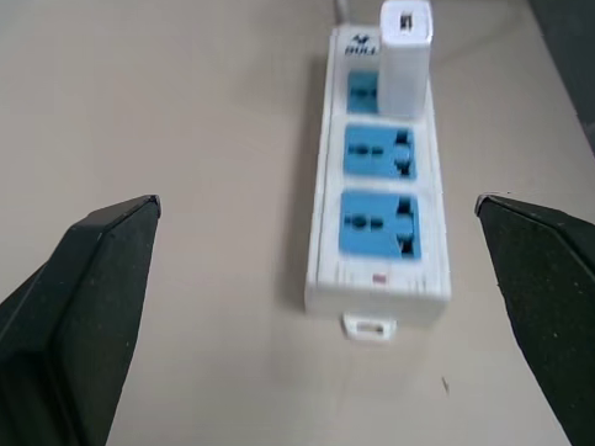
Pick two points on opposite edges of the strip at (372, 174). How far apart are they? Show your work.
True span ≈ 5.5 cm
Opposite edges: (318, 169), (440, 181)
Apparent span = √((440 - 318)² + (181 - 169)²) = 123 px
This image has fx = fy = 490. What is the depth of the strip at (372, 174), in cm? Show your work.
Distance = focal length × true span / apparent span = 490 × 5.5 / 123 = 21.9 cm
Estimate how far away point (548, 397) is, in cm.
7.7
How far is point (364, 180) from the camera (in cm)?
22.1
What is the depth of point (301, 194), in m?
0.258
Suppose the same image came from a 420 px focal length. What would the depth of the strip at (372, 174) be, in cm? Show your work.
Distance = focal length × true span / apparent span = 420 × 5.5 / 123 = 18.8 cm
